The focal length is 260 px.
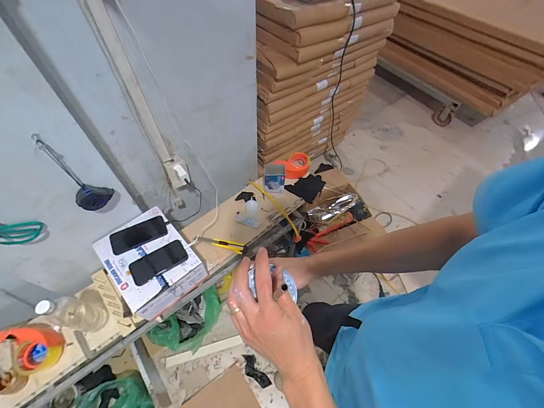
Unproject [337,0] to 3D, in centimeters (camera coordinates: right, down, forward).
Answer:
(26.5, -82.6, 104.7)

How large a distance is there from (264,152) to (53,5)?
100.9 centimetres

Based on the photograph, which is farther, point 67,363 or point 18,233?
point 67,363

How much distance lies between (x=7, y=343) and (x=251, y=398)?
91.5cm

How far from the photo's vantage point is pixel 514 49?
159.4 cm

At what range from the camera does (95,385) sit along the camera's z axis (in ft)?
3.57

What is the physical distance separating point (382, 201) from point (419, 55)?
110.6 cm

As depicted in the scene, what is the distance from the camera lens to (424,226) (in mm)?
438

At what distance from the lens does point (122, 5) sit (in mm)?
573

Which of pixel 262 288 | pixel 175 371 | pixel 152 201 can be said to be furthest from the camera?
pixel 175 371

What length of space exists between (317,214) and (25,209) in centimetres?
123.1

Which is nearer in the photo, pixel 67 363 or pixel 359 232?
pixel 67 363

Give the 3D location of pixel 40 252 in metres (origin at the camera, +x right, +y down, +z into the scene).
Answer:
(-0.639, 0.134, 0.711)

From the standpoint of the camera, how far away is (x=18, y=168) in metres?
0.55

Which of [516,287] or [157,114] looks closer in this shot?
[516,287]

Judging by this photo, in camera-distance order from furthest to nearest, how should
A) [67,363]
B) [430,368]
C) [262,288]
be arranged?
[67,363]
[262,288]
[430,368]

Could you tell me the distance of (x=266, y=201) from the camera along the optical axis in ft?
3.60

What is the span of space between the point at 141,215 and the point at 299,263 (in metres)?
0.63

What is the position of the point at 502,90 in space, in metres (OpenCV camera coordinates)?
(1.620, -0.797, 1.809)

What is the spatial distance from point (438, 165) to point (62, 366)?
2439mm

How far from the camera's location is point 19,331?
0.75m

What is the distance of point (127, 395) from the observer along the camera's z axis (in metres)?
1.01

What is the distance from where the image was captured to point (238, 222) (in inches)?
41.16
